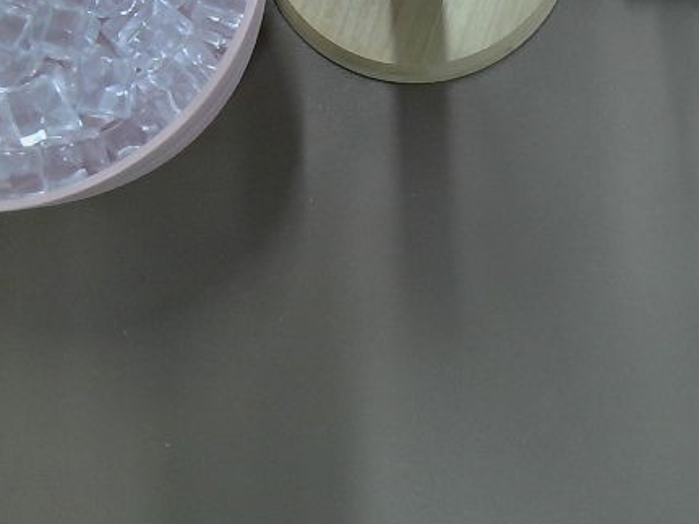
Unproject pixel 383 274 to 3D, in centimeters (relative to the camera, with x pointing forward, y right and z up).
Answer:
(34.9, 1.6, -0.6)

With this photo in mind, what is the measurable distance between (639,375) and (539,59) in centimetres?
15.5

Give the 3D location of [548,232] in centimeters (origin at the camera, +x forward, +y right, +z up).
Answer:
(34.4, 9.3, 1.4)

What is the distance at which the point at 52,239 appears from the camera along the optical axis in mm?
362

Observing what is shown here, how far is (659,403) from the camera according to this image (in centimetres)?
33.6

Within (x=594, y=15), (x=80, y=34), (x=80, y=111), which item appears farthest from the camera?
(x=594, y=15)

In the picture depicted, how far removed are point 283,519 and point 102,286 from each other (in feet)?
0.445

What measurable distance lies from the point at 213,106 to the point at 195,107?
0.077 ft

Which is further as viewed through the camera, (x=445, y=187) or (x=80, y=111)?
(x=445, y=187)

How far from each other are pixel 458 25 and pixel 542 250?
11.2cm

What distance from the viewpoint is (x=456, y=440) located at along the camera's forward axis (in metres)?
0.342

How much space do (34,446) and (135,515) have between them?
5.6 cm

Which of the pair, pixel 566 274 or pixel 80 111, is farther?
pixel 566 274

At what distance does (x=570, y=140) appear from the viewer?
346 mm

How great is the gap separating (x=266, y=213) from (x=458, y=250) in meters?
0.091

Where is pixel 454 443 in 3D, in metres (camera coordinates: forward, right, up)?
(0.342, 0.048, -0.082)

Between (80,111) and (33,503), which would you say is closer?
(80,111)

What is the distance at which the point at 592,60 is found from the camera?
0.348 metres

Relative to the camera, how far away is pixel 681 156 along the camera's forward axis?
342mm

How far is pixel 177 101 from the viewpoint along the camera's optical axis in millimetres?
285

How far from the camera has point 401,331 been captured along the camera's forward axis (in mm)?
347

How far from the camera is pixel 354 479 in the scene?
1.131 ft

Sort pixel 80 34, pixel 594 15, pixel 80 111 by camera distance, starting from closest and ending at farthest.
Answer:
pixel 80 111 → pixel 80 34 → pixel 594 15
